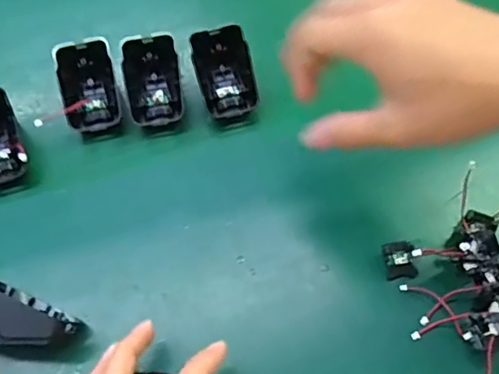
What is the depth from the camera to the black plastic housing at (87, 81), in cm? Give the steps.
Opposite edges: (78, 42), (97, 135)
Actual size across the line of sight ≈ 7.5 cm
Size in the image = √((97 - 78)² + (135 - 42)²) = 95 px
Focal length ≈ 540 px
Depth = focal length × actual size / size in the image = 540 × 7.5 / 95 = 42.6 cm
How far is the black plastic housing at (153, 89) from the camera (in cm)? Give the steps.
Opposite edges: (145, 36), (158, 132)
Actual size across the line of sight ≈ 7.6 cm
Size in the image = √((158 - 145)² + (132 - 36)²) = 97 px
Depth = focal length × actual size / size in the image = 540 × 7.6 / 97 = 42.3 cm
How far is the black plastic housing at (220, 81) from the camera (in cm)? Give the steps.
Opposite edges: (215, 29), (236, 124)
Actual size across the line of sight ≈ 7.7 cm
Size in the image = √((236 - 215)² + (124 - 29)²) = 97 px
Depth = focal length × actual size / size in the image = 540 × 7.7 / 97 = 42.9 cm
